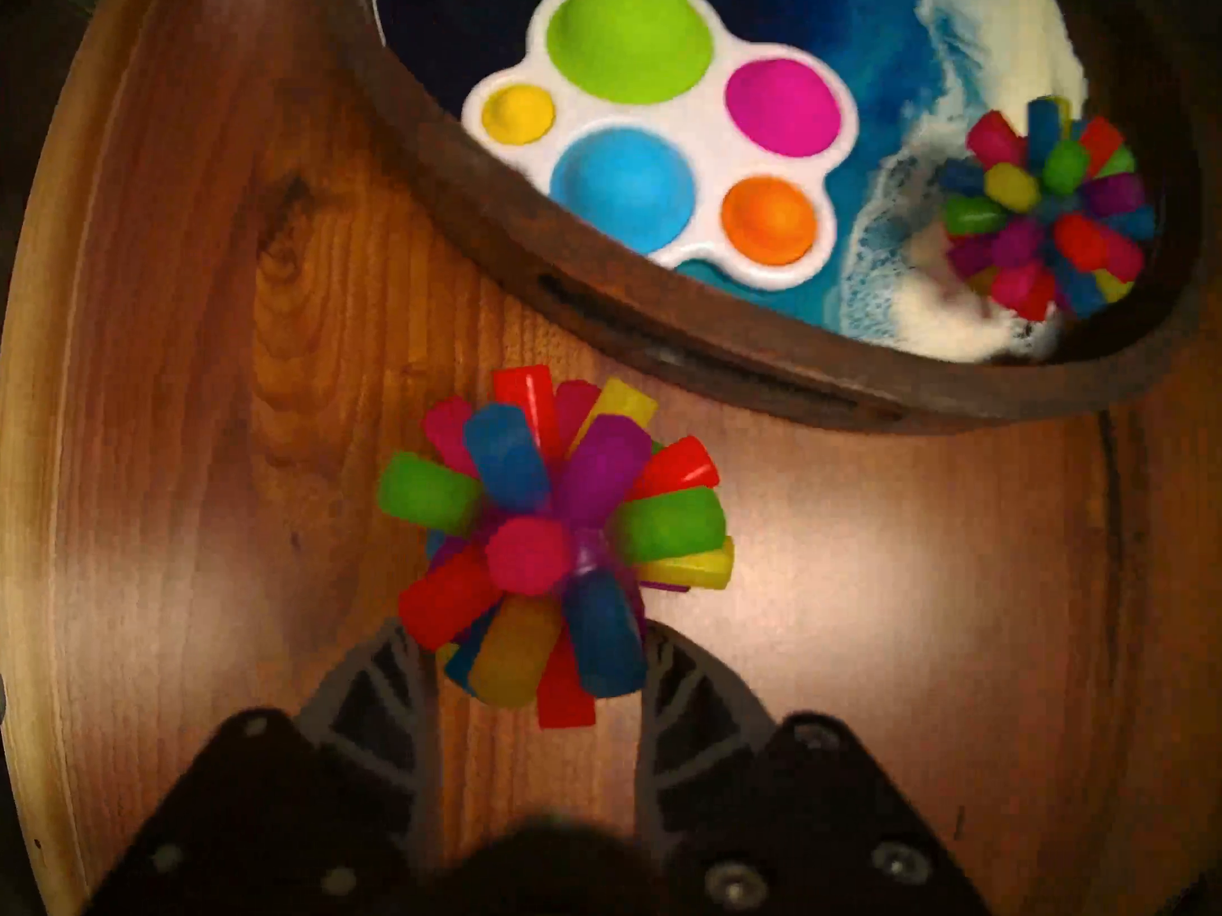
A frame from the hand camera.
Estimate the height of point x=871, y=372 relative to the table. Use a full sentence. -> Measured up from the table, point x=871, y=372 is at 5.0 cm.
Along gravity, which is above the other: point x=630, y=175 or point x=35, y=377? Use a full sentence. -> The one that's higher is point x=630, y=175.
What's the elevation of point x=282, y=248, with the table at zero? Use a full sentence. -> Point x=282, y=248 is 0.0 cm above the table.
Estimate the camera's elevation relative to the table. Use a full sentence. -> The lens's height over the table is 19.1 cm.
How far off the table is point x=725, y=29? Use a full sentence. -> Measured up from the table, point x=725, y=29 is at 2.0 cm.
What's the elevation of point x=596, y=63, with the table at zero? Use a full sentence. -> Relative to the table, the height of point x=596, y=63 is 2.6 cm.
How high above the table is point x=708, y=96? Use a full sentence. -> Point x=708, y=96 is 2.0 cm above the table.
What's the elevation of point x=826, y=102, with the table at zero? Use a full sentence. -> Relative to the table, the height of point x=826, y=102 is 2.2 cm.
